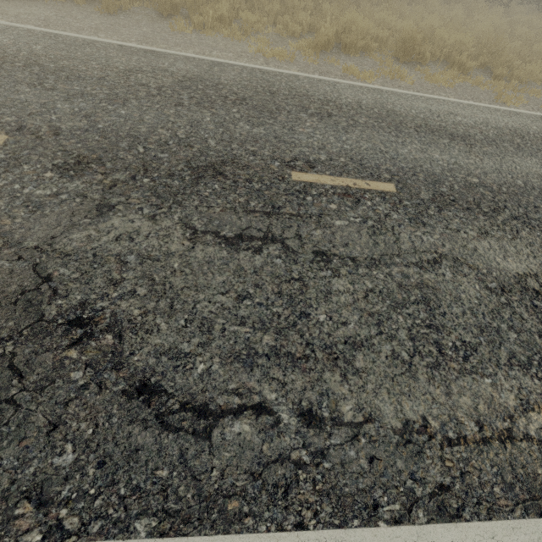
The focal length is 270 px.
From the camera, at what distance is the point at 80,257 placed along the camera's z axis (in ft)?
8.43

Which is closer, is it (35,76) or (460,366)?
(460,366)

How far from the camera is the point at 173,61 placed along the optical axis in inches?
204

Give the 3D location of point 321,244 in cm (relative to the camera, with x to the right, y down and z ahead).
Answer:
(58, -30, 309)

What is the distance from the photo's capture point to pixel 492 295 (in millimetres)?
3078

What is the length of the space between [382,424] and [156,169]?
3.60m

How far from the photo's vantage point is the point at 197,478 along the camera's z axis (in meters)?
1.88

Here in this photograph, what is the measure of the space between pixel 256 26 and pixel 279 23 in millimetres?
1317

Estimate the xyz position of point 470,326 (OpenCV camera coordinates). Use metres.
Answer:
(2.08, 0.58, 2.82)

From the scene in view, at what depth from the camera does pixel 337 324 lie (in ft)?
8.55

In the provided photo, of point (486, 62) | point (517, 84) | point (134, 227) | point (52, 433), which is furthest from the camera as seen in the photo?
point (486, 62)

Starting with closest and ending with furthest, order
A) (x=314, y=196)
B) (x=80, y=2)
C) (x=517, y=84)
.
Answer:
(x=314, y=196), (x=80, y=2), (x=517, y=84)

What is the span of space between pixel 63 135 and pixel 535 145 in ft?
26.8

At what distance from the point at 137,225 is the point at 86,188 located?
802 mm

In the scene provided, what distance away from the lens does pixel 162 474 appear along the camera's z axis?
186 centimetres

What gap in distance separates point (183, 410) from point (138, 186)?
2468mm

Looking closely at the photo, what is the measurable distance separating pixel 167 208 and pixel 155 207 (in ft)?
0.41

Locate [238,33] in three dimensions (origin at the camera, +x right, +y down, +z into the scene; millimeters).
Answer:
(-800, -5828, 6648)

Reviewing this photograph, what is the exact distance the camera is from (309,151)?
4059mm

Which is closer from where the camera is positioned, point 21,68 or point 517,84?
point 21,68

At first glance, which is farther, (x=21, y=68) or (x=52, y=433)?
(x=21, y=68)

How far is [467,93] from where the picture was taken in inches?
278

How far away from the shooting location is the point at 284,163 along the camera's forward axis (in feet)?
12.4
